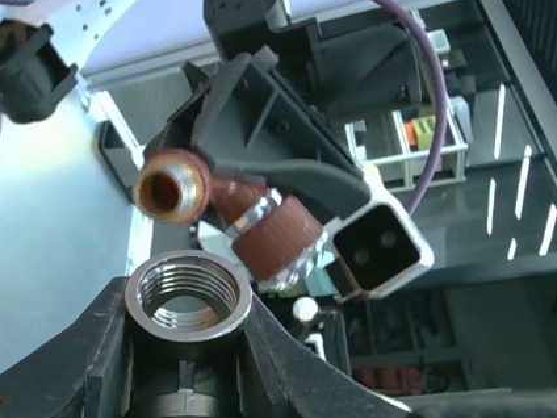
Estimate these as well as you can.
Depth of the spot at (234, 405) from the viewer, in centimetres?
The spot at (234, 405) sits about 11.3 cm away.
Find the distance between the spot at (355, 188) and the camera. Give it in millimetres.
The depth is 302 mm.
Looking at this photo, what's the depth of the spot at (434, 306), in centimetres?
The spot at (434, 306) sits about 394.1 cm away.
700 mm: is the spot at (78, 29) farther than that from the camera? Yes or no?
no
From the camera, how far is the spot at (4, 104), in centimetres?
Roughly 48.8 cm.
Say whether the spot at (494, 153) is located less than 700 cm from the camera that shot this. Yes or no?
yes
